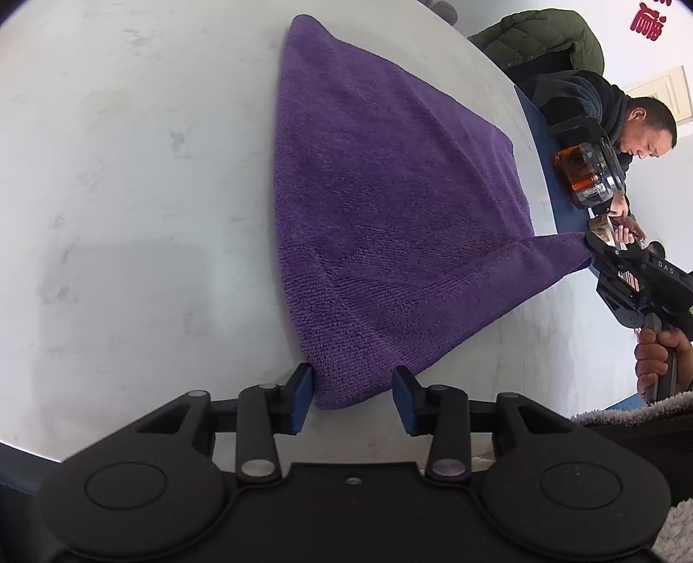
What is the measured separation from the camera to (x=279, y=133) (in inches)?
6.84

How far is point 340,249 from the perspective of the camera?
0.185m

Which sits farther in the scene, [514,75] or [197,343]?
[514,75]

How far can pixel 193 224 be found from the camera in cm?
14.3

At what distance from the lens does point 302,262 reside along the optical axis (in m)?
0.167

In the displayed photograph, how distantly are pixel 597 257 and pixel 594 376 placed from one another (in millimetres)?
332

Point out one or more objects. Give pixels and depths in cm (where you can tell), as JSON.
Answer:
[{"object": "glass teapot", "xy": [589, 173]}, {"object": "seated man", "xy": [641, 134]}, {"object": "white marble table", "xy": [130, 195], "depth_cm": 12.5}, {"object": "purple towel", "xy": [373, 225], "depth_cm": 20.2}]

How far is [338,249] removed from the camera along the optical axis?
0.184 meters

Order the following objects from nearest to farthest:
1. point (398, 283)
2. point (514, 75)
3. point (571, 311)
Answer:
point (398, 283), point (571, 311), point (514, 75)

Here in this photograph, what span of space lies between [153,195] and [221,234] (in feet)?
0.140

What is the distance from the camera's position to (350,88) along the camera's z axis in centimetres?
21.4

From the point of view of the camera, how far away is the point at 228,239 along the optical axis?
0.499 feet

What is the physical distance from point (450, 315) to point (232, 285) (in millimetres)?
139

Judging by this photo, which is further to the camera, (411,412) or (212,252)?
(212,252)

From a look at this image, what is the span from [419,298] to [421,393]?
0.101 m

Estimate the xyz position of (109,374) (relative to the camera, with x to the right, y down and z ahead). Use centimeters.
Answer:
(-10.5, 3.3, 10.8)

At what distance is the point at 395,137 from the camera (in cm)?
23.4

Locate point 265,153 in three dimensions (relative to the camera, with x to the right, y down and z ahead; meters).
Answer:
(-0.051, -0.085, 0.172)
